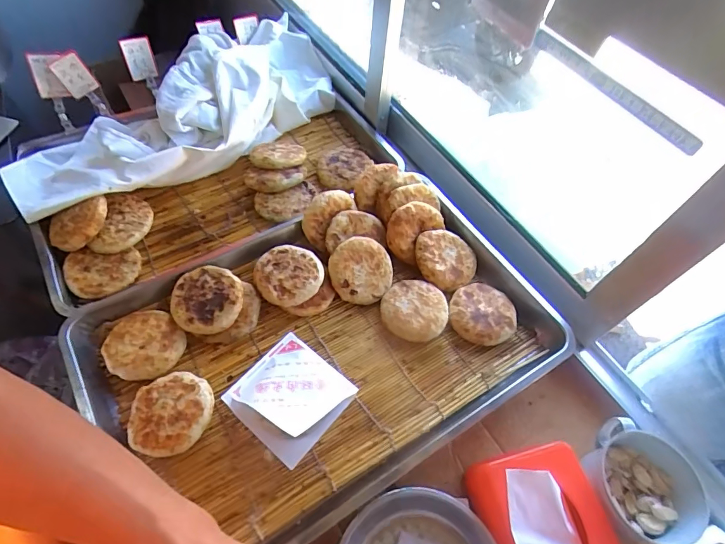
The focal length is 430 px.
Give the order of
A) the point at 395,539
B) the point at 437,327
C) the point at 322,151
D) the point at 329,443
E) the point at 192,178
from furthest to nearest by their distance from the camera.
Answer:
the point at 322,151 → the point at 192,178 → the point at 437,327 → the point at 329,443 → the point at 395,539

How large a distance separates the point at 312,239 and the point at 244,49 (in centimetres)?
53.1

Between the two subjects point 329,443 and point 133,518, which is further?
point 329,443

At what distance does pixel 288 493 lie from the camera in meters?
0.483

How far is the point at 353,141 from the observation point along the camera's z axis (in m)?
0.784

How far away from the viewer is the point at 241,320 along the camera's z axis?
571mm

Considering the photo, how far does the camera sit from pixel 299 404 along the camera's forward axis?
1.635 ft

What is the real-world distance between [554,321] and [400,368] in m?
0.222

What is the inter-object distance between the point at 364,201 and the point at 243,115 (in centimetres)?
27.6

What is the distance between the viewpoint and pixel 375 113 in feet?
2.714

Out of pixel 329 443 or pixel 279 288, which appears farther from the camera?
pixel 279 288

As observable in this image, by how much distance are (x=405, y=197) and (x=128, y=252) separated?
0.406 metres

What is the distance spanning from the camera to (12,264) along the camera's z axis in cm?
89.2

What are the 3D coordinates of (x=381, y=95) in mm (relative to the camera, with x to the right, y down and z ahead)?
(35, -332, 805)

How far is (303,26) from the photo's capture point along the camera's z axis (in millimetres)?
1261

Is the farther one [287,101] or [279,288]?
[287,101]

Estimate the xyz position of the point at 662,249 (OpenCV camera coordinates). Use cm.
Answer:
(31.6, -2.4, 45.0)

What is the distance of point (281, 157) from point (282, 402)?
384 millimetres

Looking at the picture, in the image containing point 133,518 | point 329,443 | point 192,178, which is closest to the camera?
point 133,518

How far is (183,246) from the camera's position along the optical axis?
0.632 metres

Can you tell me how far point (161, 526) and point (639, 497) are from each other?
0.476 m

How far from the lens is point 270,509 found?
1.544 feet

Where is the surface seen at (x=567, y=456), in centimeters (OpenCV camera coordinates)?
(22.1, 20.0, 46.1)
